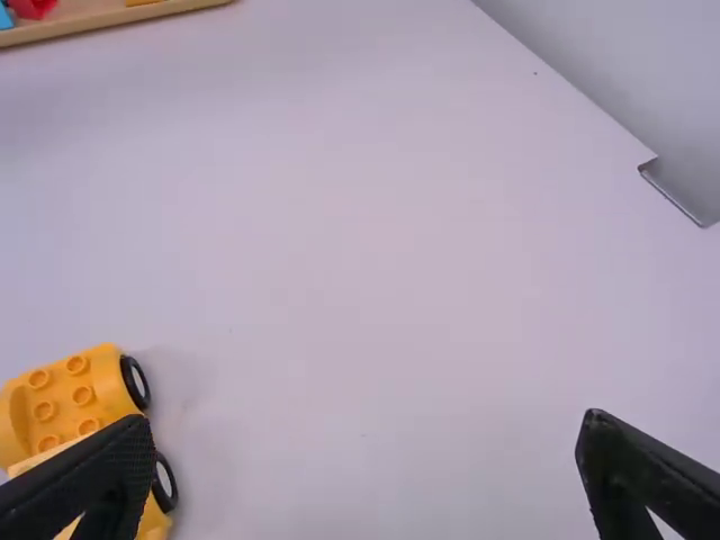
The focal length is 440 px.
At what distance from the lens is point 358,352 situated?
0.789 feet

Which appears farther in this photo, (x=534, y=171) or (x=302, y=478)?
(x=534, y=171)

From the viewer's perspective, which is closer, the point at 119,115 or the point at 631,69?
the point at 119,115

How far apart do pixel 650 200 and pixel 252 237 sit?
0.28 meters

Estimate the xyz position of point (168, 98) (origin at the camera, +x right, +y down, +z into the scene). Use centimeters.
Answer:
(-14.9, -13.6, 33.7)

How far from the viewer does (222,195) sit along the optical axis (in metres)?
0.29

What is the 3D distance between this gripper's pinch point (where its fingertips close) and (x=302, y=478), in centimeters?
13.0

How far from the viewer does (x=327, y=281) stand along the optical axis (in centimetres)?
26.3

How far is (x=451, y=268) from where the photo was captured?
274 millimetres

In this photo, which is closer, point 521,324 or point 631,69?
point 521,324

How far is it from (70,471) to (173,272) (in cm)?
20.2

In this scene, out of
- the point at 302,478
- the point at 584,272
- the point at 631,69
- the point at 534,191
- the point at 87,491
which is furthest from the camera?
the point at 631,69

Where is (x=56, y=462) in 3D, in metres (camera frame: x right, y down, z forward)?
(-0.049, 0.030, 0.070)

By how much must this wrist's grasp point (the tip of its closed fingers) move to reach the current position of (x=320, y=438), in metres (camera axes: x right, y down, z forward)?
(-0.021, 0.045, 0.121)

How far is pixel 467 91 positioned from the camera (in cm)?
36.8

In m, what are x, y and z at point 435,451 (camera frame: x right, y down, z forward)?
(0.037, 0.087, 0.217)

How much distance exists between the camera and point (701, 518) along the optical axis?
0.201 ft

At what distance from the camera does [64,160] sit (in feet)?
0.98

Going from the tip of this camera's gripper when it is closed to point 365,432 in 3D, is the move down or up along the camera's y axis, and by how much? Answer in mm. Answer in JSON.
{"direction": "down", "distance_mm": 43}

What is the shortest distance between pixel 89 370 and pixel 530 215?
27.5cm

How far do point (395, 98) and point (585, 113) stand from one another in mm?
160

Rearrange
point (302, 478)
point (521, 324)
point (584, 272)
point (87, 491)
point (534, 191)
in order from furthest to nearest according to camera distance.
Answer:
point (534, 191)
point (584, 272)
point (521, 324)
point (302, 478)
point (87, 491)

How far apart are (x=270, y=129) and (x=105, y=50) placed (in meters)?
0.17

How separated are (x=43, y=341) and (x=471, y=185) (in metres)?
0.28

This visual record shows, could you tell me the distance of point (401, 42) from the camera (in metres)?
0.40

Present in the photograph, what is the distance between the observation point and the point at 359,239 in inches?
11.03

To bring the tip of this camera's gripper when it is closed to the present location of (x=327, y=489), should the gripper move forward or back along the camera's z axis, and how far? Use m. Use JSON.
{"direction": "forward", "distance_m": 0.109}
